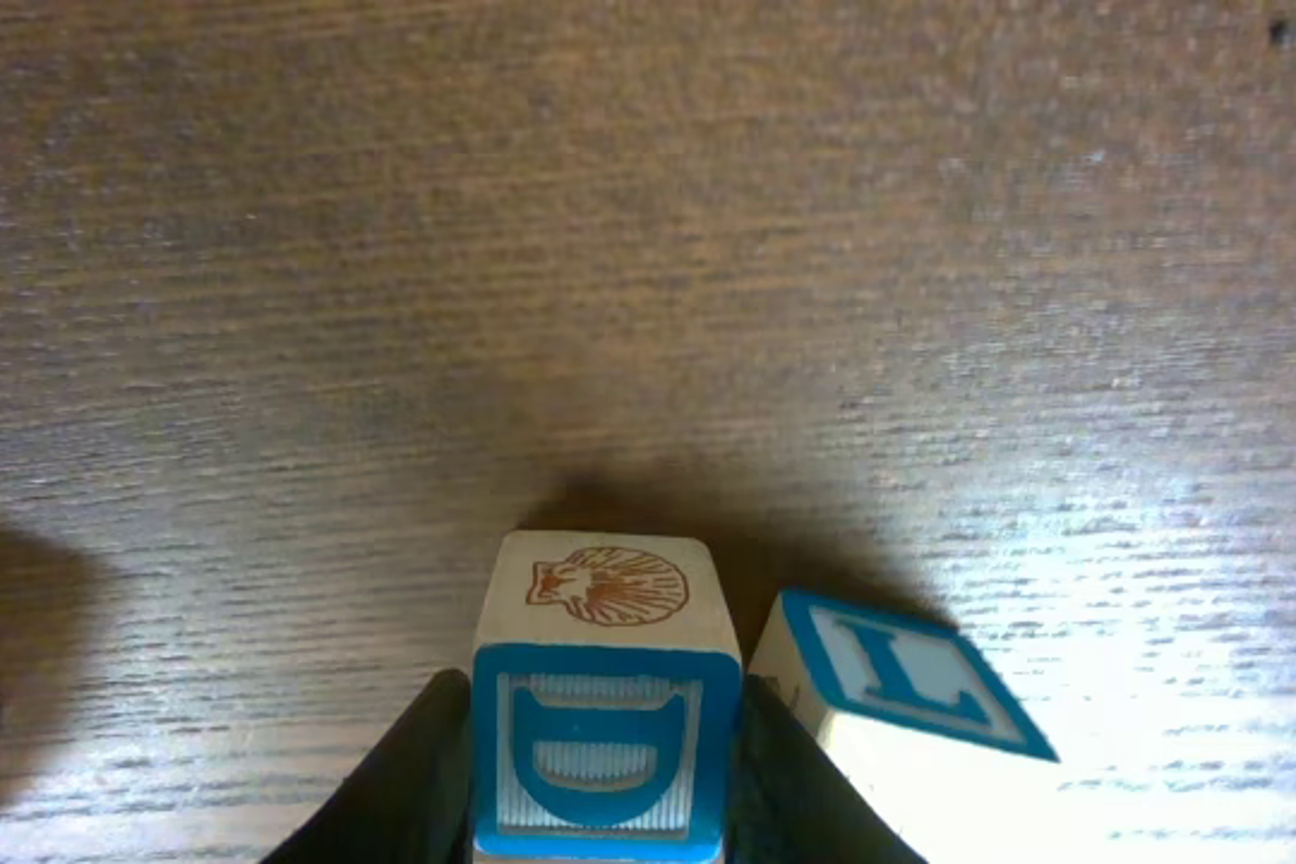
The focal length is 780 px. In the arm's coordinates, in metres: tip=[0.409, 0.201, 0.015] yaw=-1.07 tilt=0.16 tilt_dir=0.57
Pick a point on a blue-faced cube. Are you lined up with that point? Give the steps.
Blue-faced cube: pixel (608, 670)
Going straight down, the gripper lands at: (596, 715)
Gap right in the image ≈ 0.002 m
Gap up in the image ≈ 0.012 m
Image right, in the arm's axes = (cos(yaw), sin(yaw)) = (cos(-1.07), sin(-1.07)) = (0.480, -0.877)
Image up, in the arm's axes = (-sin(yaw), cos(yaw)) = (0.877, 0.480)
Move = gap right * image right + gap up * image up = 0.002 * (0.480, -0.877) + 0.012 * (0.877, 0.480) = (0.011, 0.004) m
Goal = tip + move = (0.409, 0.201) + (0.011, 0.004) = (0.420, 0.205) m
Distance to move = sqrt(0.011^2 + 0.004^2) = 0.012 m
Lined up (within 0.02 m)? 0.012 < 0.02, so yes
